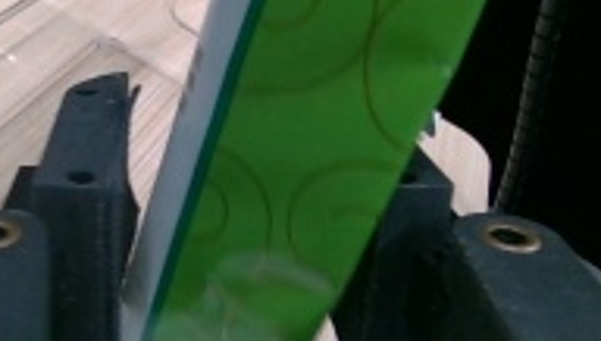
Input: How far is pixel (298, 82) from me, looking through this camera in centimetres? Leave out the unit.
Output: 6.8
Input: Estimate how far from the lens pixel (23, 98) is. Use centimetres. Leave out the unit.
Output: 34.8
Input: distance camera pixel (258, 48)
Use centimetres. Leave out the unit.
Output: 6.6
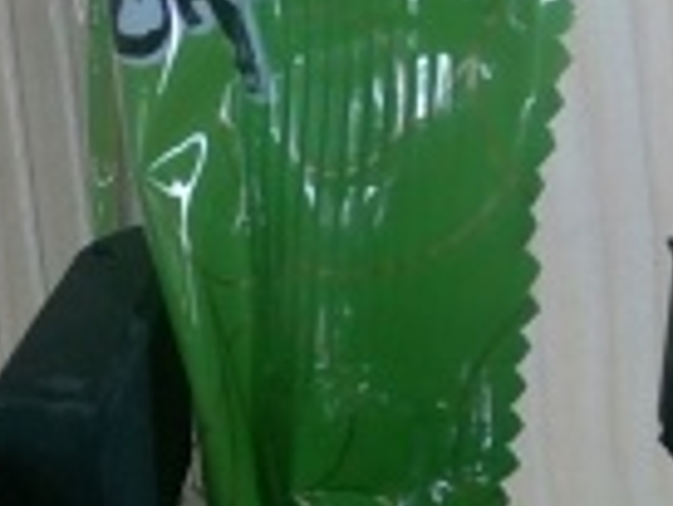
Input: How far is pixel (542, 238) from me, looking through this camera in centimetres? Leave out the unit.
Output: 23.4
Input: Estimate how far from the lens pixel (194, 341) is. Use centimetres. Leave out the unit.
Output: 6.4
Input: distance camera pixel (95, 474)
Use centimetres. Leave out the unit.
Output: 6.8
